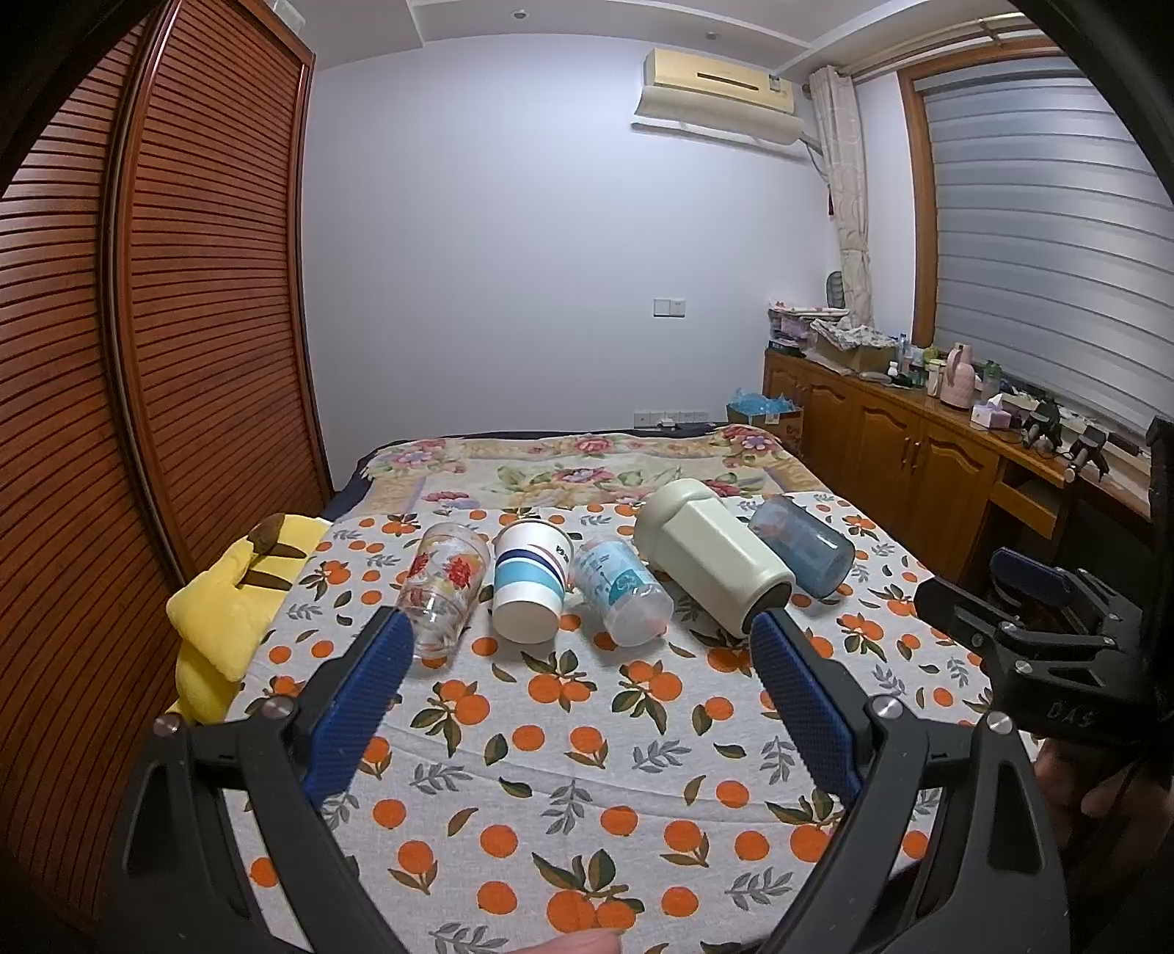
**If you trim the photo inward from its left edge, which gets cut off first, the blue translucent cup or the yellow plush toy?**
The yellow plush toy.

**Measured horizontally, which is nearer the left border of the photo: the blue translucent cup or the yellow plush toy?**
The yellow plush toy.

